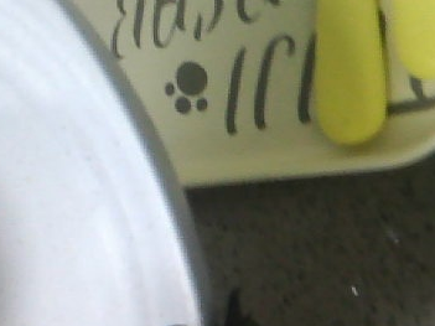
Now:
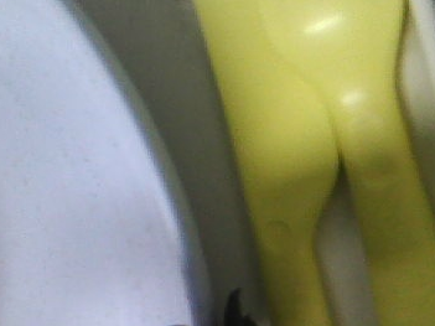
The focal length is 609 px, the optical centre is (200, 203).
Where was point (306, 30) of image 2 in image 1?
out of view
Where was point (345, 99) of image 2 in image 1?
out of view
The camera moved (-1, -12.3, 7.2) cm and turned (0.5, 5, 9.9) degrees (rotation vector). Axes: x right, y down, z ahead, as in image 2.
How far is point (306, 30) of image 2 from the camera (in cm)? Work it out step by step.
Match in image 1: out of view, so can't triangulate
Depth ≈ 10.9 cm
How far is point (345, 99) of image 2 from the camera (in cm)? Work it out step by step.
Match in image 1: out of view, so can't triangulate
Depth ≈ 10.9 cm
